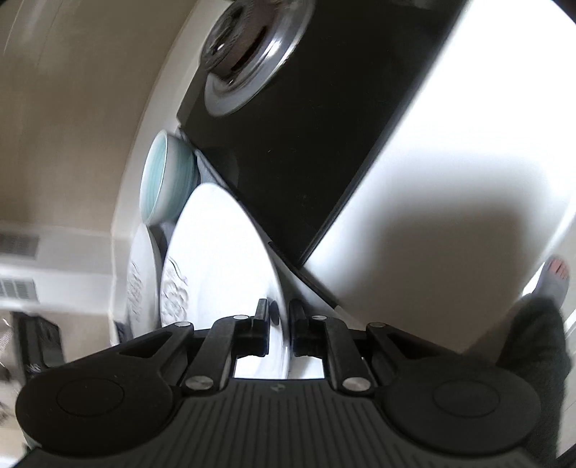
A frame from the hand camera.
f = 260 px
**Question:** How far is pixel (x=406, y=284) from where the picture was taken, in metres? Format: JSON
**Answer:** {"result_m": 0.120}

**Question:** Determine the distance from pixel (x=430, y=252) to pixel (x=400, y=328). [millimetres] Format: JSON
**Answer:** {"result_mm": 40}

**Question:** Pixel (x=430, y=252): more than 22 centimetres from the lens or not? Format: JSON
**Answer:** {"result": false}

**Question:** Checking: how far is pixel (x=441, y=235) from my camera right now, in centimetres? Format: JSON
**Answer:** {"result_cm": 10.9}

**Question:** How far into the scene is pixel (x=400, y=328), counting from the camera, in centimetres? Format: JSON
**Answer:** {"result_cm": 11.9}

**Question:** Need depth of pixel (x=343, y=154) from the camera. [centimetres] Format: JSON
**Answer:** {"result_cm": 15.5}

